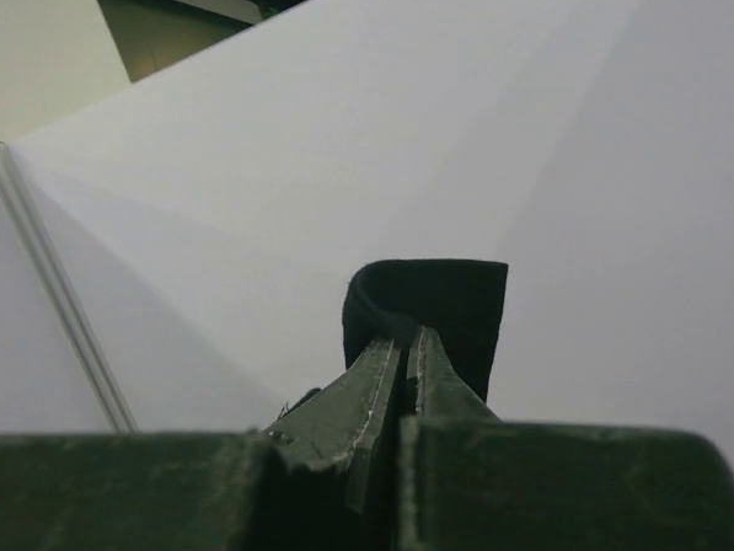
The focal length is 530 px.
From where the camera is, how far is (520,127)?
68.8 centimetres

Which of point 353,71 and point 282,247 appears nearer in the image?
point 353,71

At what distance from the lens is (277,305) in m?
0.898

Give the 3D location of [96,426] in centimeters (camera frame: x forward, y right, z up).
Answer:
(105.6, -51.1, -28.7)

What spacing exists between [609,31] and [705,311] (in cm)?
38.8

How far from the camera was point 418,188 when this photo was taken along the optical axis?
75.9cm

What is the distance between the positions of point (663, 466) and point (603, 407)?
81.5cm

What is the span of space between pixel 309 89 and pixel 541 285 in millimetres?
440

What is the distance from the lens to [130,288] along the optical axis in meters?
0.995

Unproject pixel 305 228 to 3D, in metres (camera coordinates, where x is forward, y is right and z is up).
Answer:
(0.841, -0.093, 0.074)

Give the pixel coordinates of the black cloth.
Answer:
[448,308]

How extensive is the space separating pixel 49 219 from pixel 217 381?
16.66 inches

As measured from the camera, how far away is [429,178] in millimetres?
750

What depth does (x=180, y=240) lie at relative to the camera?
3.052 feet

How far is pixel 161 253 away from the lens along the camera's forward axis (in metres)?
0.951

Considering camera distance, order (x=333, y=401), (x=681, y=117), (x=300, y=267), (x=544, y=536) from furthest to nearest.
(x=300, y=267)
(x=681, y=117)
(x=333, y=401)
(x=544, y=536)

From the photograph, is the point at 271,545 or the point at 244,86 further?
the point at 244,86

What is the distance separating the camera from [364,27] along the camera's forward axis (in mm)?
723
